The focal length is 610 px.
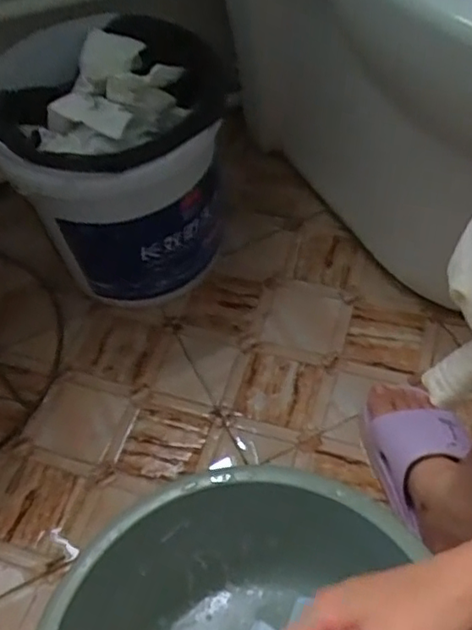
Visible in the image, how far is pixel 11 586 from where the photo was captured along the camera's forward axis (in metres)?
0.618

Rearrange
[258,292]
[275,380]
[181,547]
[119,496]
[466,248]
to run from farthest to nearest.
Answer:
[258,292] → [275,380] → [119,496] → [181,547] → [466,248]

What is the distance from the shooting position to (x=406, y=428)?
631mm

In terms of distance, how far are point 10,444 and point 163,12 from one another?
58.5cm

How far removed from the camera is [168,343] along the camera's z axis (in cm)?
78.4

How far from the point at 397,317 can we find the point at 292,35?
1.203 ft

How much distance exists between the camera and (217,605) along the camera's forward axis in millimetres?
585

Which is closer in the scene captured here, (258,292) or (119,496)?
(119,496)

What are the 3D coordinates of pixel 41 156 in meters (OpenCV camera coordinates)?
(-0.185, -0.152, 0.589)

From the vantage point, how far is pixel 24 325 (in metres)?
0.845

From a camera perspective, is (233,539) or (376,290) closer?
(233,539)

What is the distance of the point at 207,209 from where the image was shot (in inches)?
29.61

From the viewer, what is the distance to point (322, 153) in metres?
0.894

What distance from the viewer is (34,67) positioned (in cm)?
74.4

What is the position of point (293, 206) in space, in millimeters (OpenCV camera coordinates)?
(85, -157, 897)

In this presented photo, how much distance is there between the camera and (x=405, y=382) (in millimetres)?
720

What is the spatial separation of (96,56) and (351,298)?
42.1 centimetres

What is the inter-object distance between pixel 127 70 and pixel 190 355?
341mm

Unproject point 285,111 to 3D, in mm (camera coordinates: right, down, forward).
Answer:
(71, -290, 881)

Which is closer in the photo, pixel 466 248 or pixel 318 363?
pixel 466 248

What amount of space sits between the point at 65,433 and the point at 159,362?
0.141m

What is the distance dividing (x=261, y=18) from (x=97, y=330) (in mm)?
453

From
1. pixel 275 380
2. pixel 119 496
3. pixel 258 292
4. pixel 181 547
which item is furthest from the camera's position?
pixel 258 292
